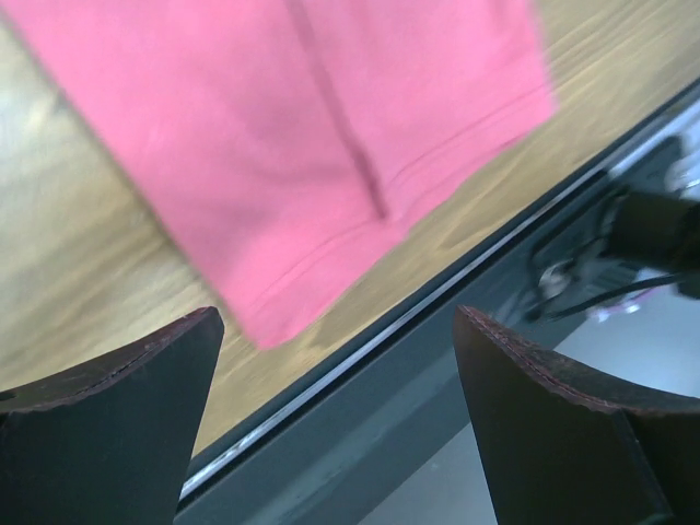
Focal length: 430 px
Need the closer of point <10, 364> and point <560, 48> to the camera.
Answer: point <10, 364>
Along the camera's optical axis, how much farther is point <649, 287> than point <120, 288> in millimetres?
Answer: 139 millimeters
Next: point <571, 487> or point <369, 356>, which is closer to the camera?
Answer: point <571, 487>
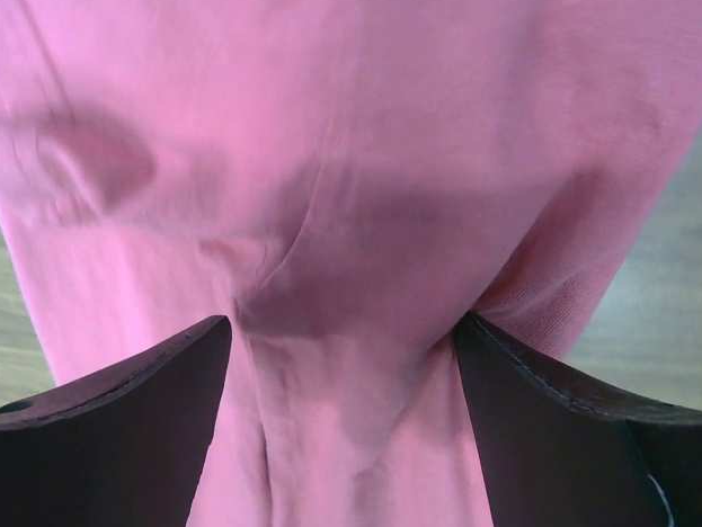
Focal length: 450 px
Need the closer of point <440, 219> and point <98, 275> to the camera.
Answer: point <440, 219>
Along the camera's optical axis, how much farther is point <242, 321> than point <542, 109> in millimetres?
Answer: 43 millimeters
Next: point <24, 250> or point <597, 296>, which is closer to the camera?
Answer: point <597, 296>
